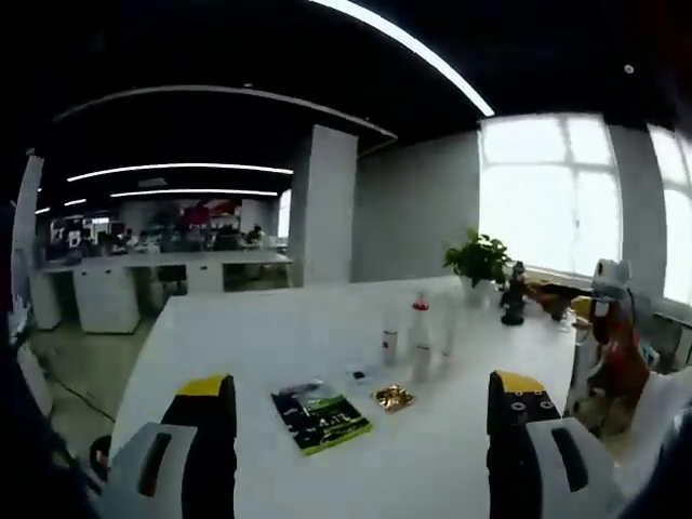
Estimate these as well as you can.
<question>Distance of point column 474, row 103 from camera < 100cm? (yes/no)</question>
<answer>no</answer>
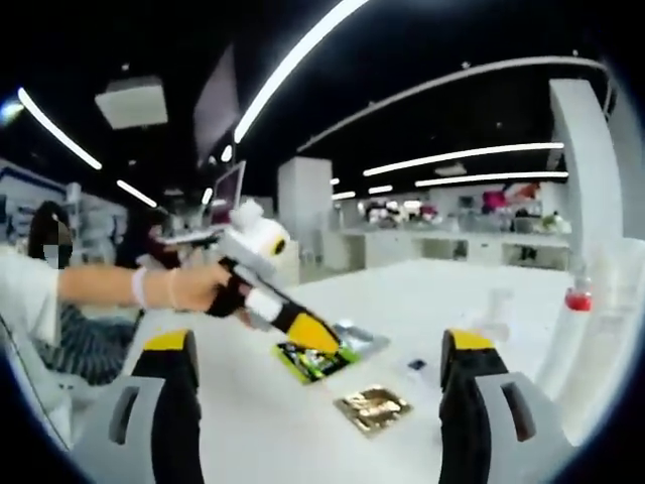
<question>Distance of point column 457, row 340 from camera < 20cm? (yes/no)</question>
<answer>yes</answer>
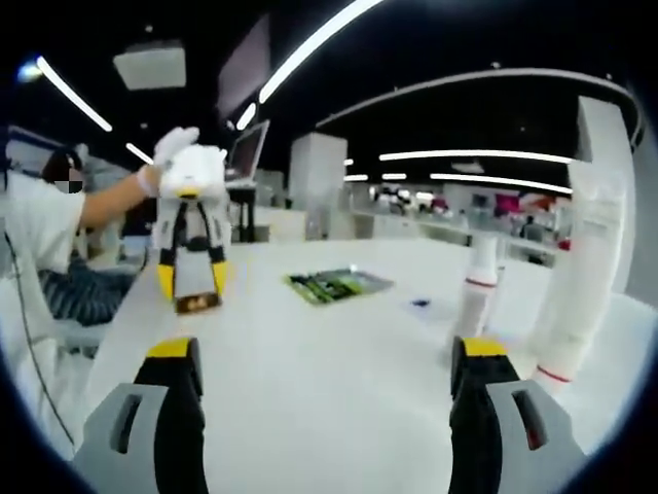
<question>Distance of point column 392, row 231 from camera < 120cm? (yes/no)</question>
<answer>no</answer>
